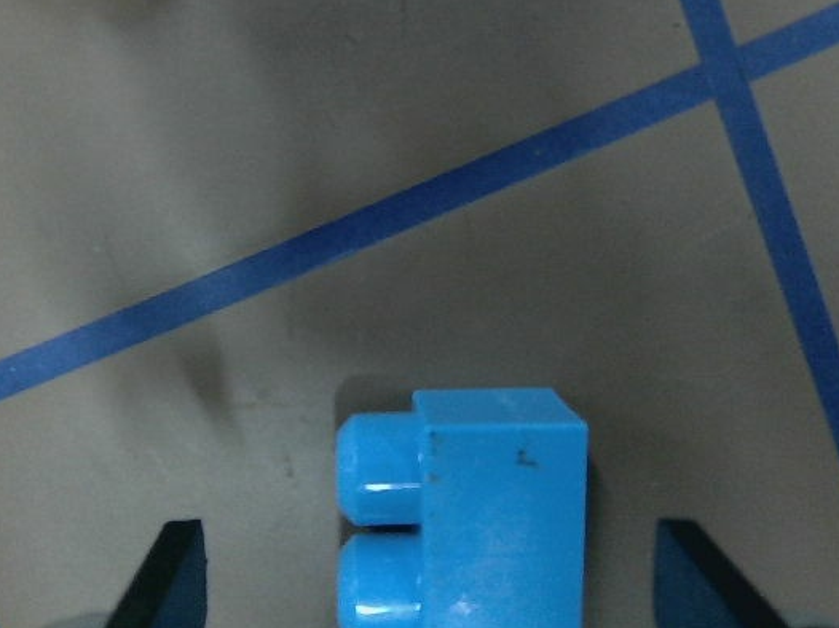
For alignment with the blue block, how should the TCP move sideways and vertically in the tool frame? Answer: right: 0.4 inches, up: 0.4 inches
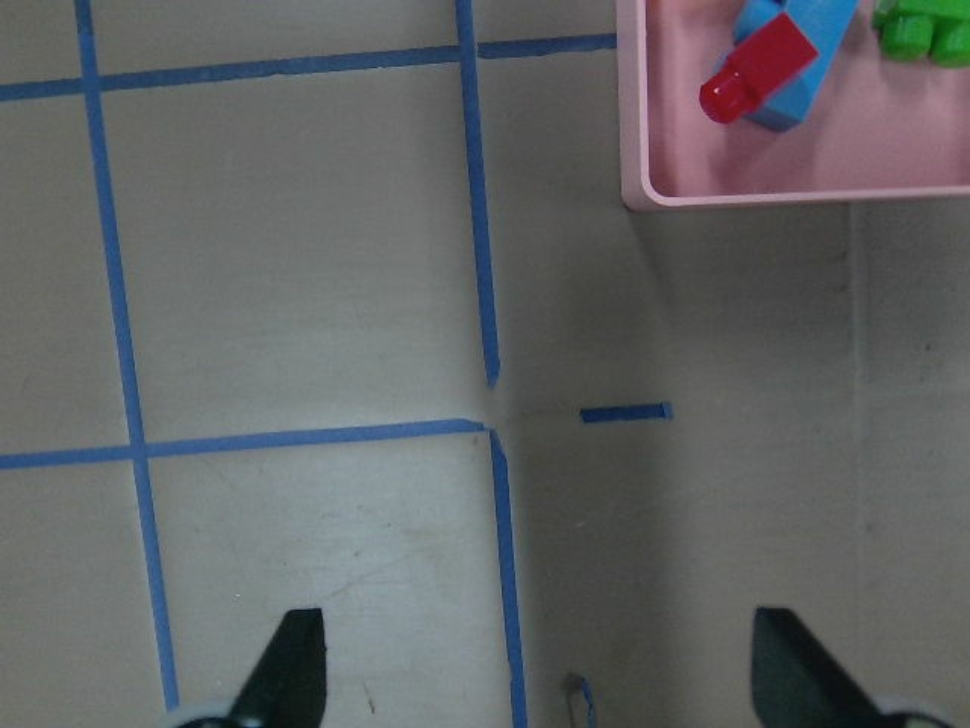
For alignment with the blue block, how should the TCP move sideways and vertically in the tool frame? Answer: right: 7.1 inches, up: 8.7 inches
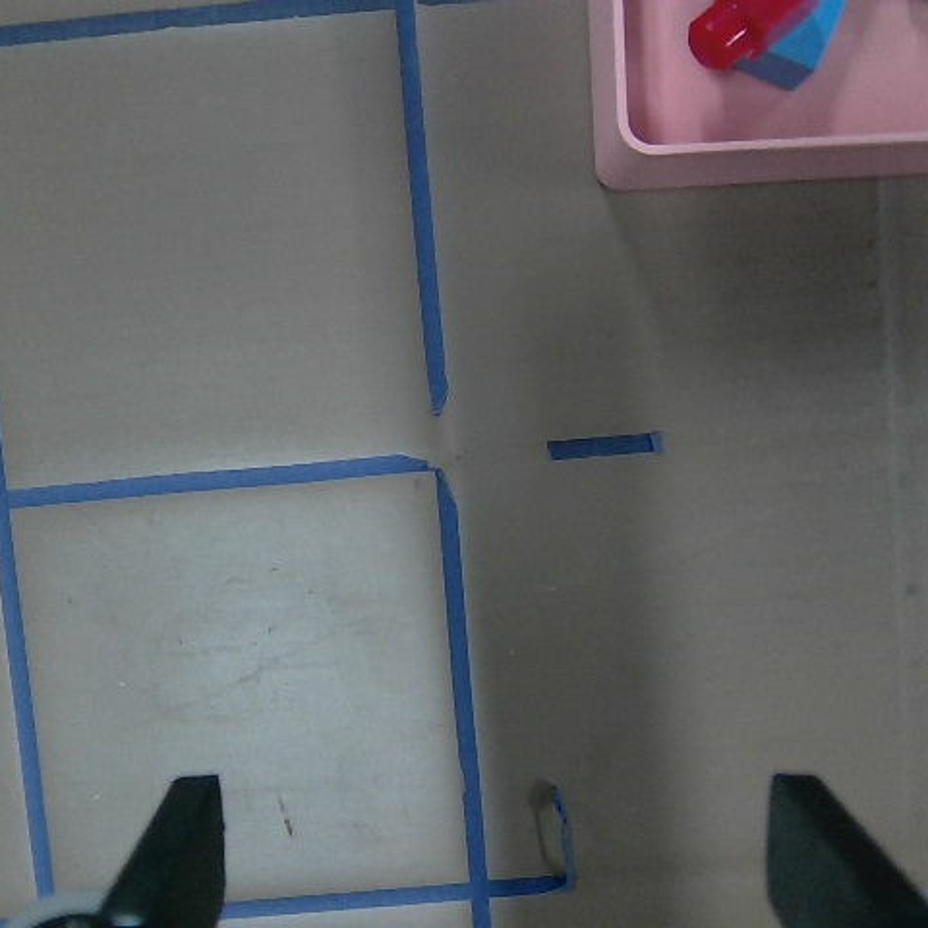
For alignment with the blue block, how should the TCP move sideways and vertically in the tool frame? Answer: right: 6.2 inches, up: 8.7 inches
